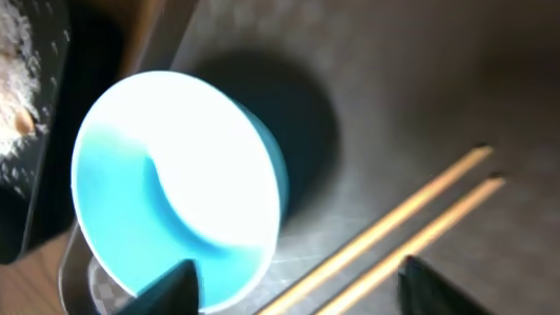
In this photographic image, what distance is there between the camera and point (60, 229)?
9.29 inches

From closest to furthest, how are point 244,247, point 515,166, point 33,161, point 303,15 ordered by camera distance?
point 515,166 < point 303,15 < point 244,247 < point 33,161

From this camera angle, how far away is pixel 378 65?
0.553 feet

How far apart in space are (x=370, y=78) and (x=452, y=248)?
0.095 m

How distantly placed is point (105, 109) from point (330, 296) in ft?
0.510

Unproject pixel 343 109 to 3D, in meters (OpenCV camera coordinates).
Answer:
(0.033, -0.025, 0.177)

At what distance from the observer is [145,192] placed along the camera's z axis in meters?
0.216

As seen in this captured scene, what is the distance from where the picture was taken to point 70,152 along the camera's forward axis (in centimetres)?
21.7

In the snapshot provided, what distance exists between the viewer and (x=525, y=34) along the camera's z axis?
0.145 m

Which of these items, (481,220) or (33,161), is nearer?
(481,220)

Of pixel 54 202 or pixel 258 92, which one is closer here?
pixel 258 92

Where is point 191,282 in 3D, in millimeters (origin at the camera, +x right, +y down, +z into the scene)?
(-23, 32, 87)

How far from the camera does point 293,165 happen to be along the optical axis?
191mm

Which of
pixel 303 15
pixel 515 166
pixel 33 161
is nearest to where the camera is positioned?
pixel 515 166

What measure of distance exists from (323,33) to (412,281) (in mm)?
133

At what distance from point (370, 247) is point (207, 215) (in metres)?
0.098

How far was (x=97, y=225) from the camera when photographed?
0.635ft

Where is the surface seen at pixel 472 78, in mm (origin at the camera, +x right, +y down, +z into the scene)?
(89, -37, 155)

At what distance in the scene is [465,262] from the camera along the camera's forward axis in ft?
0.544

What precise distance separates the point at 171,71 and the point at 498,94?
17.7 centimetres

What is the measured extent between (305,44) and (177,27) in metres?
0.080

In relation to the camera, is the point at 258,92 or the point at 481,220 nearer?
the point at 481,220

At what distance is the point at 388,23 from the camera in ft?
0.539
